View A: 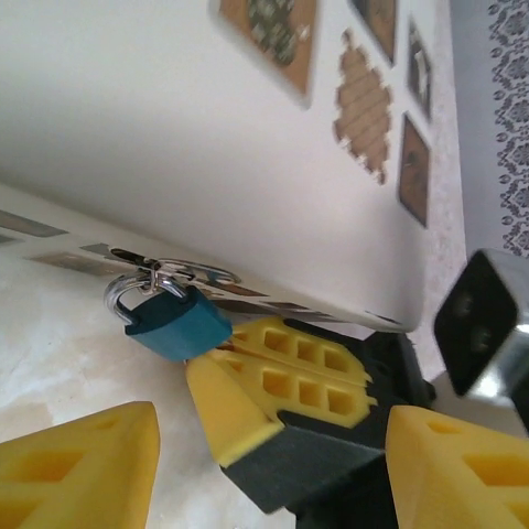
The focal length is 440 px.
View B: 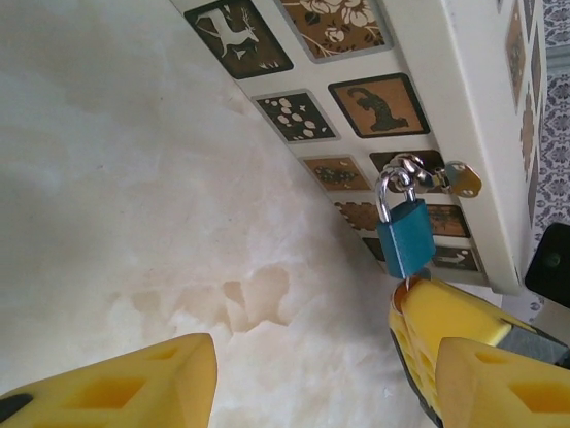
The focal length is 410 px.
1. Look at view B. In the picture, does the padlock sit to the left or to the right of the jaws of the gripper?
Right
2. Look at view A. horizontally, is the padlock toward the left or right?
Left
